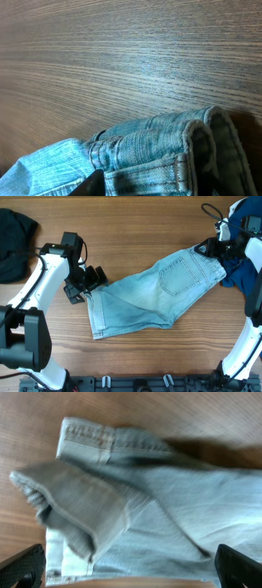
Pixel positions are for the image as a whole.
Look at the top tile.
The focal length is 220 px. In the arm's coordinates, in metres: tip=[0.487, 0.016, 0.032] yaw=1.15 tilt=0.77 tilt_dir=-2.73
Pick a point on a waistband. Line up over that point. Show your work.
Waistband: at (165, 147)
Going straight down, the gripper lands at: (155, 181)
Error right in the image ≈ 0.011 m
Error up in the image ≈ 0.016 m
Image right, in the arm's axes = (cos(yaw), sin(yaw)) = (cos(1.15), sin(1.15)) = (0.408, 0.913)
Image up, in the arm's axes = (-sin(yaw), cos(yaw)) = (-0.913, 0.408)
Move = error right * image right + error up * image up = 0.011 * (0.408, 0.913) + 0.016 * (-0.913, 0.408) = (-0.010, 0.017) m
Target = tip + move = (0.487, 0.016) + (-0.010, 0.017) = (0.477, 0.033) m
Distance to move = sqrt((-0.010)^2 + 0.017^2) = 0.01972 m
Already lined up (within 0.02 m)? 0.01972 < 0.02, so yes
